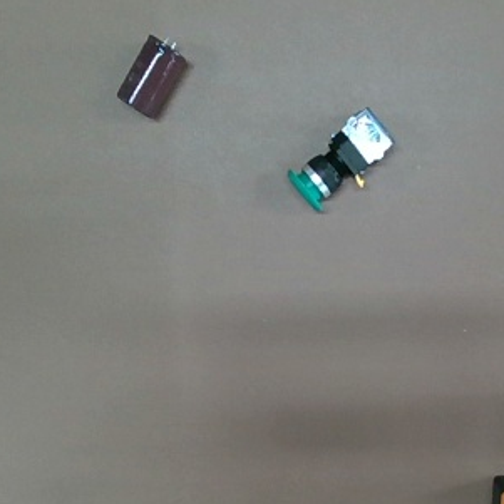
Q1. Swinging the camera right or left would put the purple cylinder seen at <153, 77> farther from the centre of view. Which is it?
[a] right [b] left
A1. a

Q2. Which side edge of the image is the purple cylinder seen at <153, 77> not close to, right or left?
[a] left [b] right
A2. b

